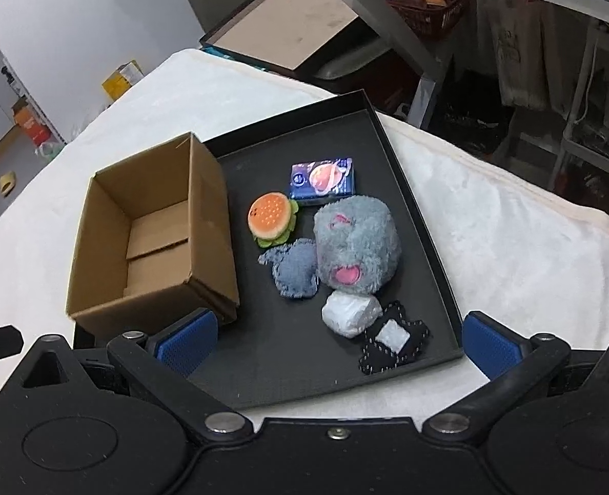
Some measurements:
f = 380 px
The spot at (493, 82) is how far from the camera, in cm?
Somewhere near 71.5 centimeters.
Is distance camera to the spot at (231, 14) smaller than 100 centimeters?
yep
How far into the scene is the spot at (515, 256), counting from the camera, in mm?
I'd say 324 millimeters.
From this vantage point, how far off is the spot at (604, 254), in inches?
It's roughly 11.1 inches from the lens.
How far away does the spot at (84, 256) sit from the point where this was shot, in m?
Its depth is about 0.371 meters.
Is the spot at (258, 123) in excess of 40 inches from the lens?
nope
